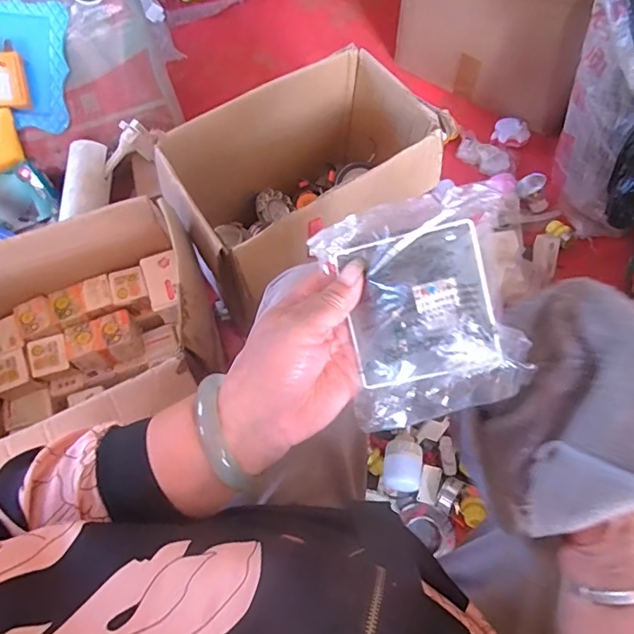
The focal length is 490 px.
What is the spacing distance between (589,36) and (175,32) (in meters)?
0.949

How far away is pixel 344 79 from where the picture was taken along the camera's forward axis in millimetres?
794

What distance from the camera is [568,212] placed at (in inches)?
39.64

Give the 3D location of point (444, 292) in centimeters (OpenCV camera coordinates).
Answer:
(7.0, -1.3, 26.9)

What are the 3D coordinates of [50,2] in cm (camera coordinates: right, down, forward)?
(-48.4, -57.1, 88.8)

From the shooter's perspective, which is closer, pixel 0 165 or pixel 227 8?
pixel 0 165

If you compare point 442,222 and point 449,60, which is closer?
point 442,222

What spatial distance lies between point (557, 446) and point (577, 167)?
2.581ft

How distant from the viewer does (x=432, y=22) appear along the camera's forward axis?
1.020 meters

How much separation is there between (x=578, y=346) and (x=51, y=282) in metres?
0.692

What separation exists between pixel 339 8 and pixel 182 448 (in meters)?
1.346

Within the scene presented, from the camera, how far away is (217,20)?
1.254 metres

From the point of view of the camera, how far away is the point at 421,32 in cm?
105.7

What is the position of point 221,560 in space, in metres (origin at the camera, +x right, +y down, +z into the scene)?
(-0.047, 0.120, 0.242)

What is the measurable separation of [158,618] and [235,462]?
0.091m

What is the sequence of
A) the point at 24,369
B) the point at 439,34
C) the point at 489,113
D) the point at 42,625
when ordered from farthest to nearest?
the point at 489,113, the point at 439,34, the point at 24,369, the point at 42,625

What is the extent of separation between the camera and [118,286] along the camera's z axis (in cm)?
72.4

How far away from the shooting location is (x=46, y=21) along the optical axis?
2.902ft

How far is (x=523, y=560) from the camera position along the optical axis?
1.278ft

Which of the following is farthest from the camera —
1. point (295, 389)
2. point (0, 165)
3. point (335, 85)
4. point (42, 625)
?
point (0, 165)

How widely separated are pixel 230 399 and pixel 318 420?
5.6cm

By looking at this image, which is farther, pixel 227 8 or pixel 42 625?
pixel 227 8

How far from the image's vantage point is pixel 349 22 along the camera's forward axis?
4.180 feet
